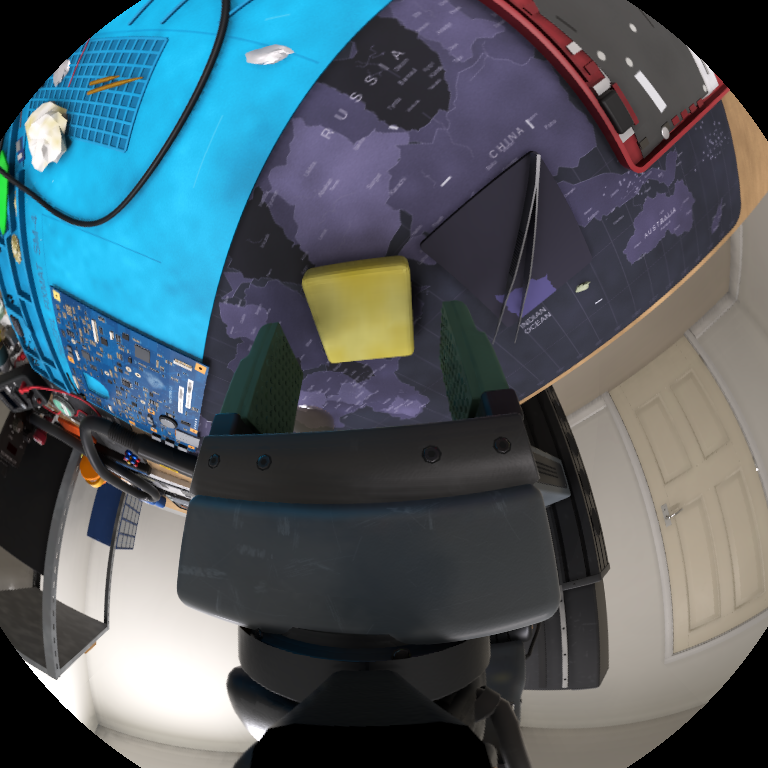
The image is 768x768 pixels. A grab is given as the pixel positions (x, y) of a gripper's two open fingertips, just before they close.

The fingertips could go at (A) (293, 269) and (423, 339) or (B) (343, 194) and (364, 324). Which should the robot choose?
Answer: A

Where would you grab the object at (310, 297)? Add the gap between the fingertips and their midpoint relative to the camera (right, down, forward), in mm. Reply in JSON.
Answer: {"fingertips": [[300, 317], [430, 301]], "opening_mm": 76, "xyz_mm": [-12, -43, 150]}

